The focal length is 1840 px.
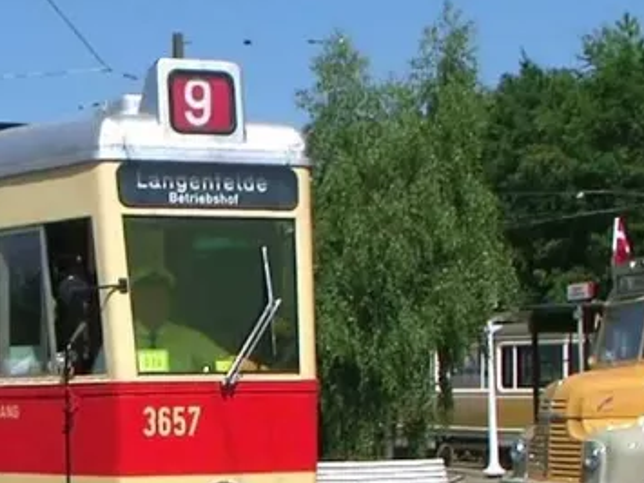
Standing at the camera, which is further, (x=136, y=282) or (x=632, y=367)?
(x=632, y=367)

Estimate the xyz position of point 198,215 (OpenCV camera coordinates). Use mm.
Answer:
(-624, -133, 9291)

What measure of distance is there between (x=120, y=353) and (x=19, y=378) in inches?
29.8

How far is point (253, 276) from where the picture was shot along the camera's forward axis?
30.6 ft

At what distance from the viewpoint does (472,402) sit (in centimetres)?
3746

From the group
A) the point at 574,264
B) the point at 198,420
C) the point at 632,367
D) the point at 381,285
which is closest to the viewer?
the point at 198,420

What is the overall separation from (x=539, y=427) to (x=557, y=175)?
36226 millimetres

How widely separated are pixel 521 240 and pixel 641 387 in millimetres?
38071

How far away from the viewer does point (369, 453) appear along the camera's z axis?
88.6ft

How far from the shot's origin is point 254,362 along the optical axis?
926 cm

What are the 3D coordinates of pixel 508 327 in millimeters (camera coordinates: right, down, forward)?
(3640, 1688, 36129)

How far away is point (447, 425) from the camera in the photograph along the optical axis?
30.2 meters

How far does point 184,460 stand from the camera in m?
8.96

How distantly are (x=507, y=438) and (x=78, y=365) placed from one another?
2736 centimetres

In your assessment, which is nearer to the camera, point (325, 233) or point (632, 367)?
point (632, 367)

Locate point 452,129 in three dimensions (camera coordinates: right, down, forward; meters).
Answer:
(2.05, -1.75, 29.24)

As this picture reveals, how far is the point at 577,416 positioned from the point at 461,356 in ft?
32.6

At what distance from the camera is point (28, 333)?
9.44m

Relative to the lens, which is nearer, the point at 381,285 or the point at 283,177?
the point at 283,177

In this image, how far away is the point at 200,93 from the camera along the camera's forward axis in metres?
9.48

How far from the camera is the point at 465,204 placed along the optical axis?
2865 cm

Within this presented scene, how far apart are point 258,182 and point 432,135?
19623 millimetres

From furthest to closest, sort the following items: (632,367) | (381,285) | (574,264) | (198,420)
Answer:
1. (574,264)
2. (381,285)
3. (632,367)
4. (198,420)
